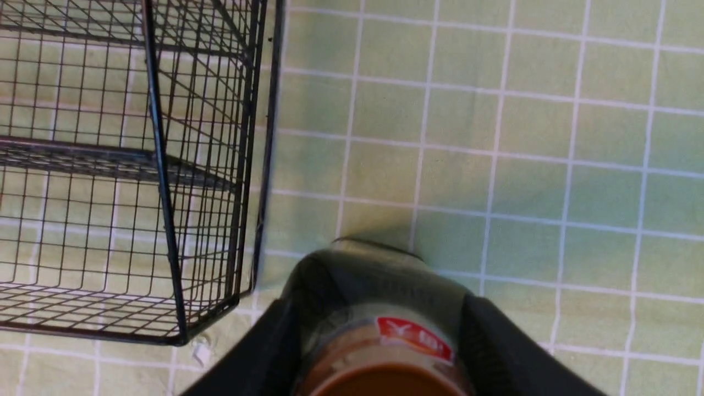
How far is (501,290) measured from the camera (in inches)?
12.82

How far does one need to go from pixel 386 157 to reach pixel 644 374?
0.22m

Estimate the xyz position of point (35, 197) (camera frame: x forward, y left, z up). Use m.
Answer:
(0.330, 0.215, 0.007)

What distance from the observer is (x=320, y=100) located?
331mm

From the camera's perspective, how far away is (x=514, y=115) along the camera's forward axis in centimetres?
32.9

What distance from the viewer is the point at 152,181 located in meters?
0.33

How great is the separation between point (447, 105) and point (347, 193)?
0.09m

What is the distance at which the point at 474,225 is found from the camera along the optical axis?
0.33 m

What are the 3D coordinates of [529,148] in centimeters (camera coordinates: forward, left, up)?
(32.9, -11.0, 3.8)

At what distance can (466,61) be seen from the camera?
0.33 meters

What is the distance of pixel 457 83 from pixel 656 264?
0.573 ft

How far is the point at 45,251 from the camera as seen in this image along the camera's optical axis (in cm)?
32.8

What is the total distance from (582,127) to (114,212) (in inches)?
12.28

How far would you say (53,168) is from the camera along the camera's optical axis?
1.061ft

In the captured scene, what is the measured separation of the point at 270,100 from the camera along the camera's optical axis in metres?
0.33

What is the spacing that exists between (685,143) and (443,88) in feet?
0.53

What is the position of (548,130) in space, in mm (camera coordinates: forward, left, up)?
(329, -122, 51)

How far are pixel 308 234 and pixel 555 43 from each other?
0.675 feet
